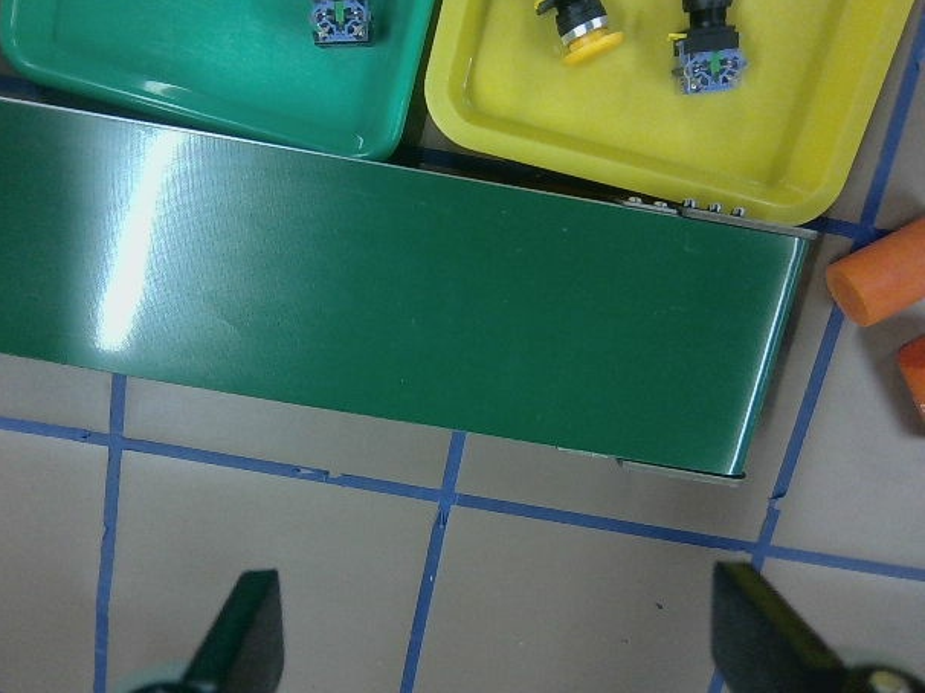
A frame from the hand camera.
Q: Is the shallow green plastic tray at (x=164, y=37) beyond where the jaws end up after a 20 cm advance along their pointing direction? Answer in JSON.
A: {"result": true}
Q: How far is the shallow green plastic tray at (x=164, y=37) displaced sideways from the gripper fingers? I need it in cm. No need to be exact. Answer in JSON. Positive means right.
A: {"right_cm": -19}
